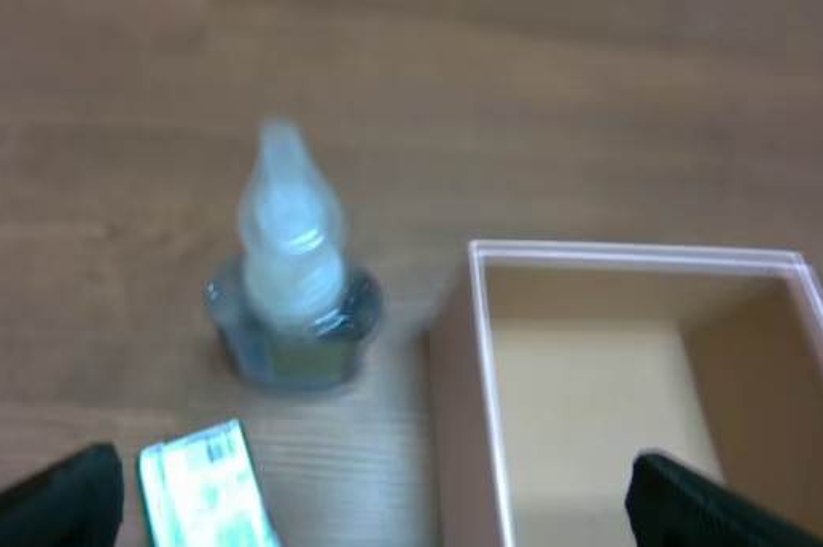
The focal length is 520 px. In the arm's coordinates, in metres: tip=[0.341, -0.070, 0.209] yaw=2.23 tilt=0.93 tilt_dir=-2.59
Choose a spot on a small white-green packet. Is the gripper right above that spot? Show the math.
Small white-green packet: at (210, 530)
Going straight down, the gripper lands at: (324, 520)
Error right in the image ≈ -0.056 m
Error up in the image ≈ -0.006 m
Image right, in the arm's axes = (cos(yaw), sin(yaw)) = (cos(2.23), sin(2.23)) = (-0.612, 0.790)
Image up, in the arm's axes = (-sin(yaw), cos(yaw)) = (-0.790, -0.612)
Move = error right · image right + error up · image up = -0.056 · (-0.612, 0.790) + (-0.006) · (-0.790, -0.612) = (0.039, -0.041) m
New position = tip + move = (0.341, -0.070) + (0.039, -0.041) = (0.380, -0.111) m
Length of the move = √(0.039² + (-0.041)²) = 0.057 m
Lined up (within 0.02 m)? 0.057 ≥ 0.02, so no
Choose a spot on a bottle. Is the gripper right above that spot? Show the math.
Bottle: at (292, 299)
Going straight down, the gripper lands at: (324, 520)
Error right in the image ≈ -0.022 m
Error up in the image ≈ 0.076 m
Image right, in the arm's axes = (cos(yaw), sin(yaw)) = (cos(2.23), sin(2.23)) = (-0.612, 0.790)
Image up, in the arm's axes = (-sin(yaw), cos(yaw)) = (-0.790, -0.612)
Move = error right · image right + error up · image up = -0.022 · (-0.612, 0.790) + 0.076 · (-0.790, -0.612) = (-0.047, -0.064) m
New position = tip + move = (0.341, -0.070) + (-0.047, -0.064) = (0.294, -0.134) m
Length of the move = √((-0.047)² + (-0.064)²) = 0.079 m
Lined up (within 0.02 m)? 0.079 ≥ 0.02, so no
